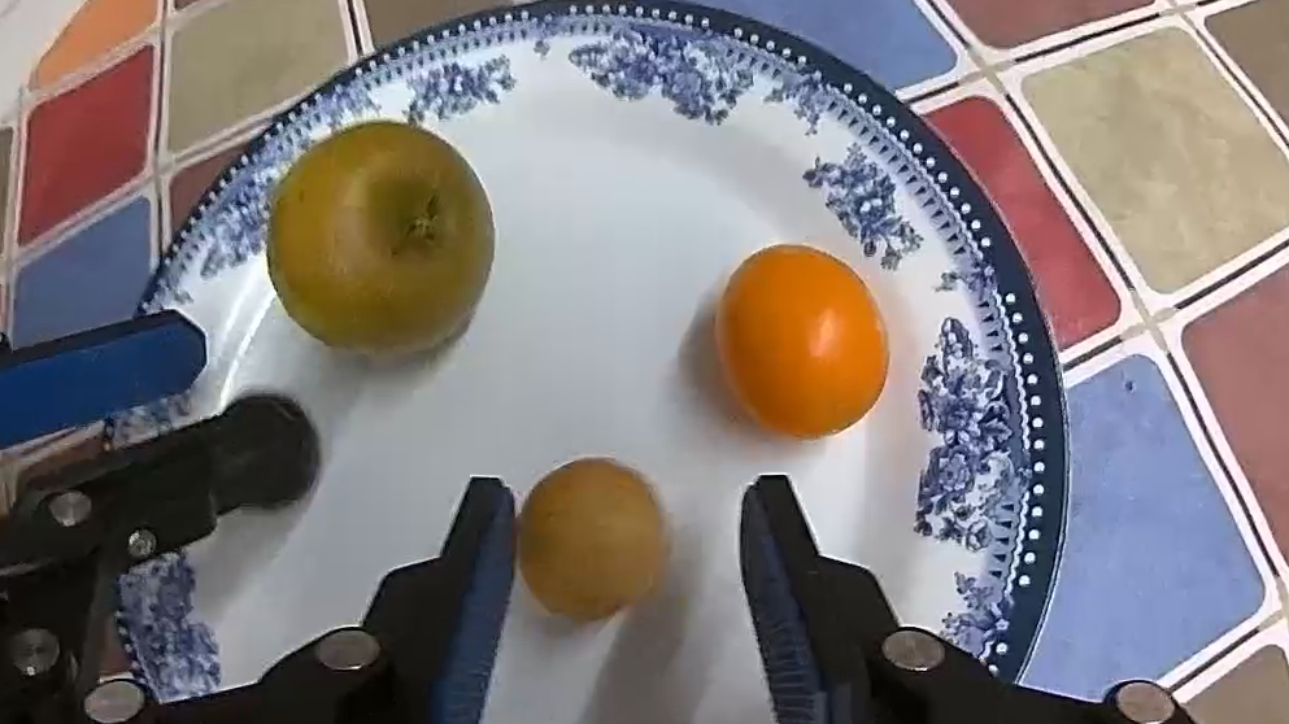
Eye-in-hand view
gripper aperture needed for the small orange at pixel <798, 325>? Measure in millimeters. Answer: Approx. 31 mm
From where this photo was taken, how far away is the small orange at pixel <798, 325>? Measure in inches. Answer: Approx. 5.5 in
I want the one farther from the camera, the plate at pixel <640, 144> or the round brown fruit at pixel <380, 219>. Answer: The plate
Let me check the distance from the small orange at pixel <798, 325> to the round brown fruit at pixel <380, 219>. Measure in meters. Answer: Approx. 0.080 m
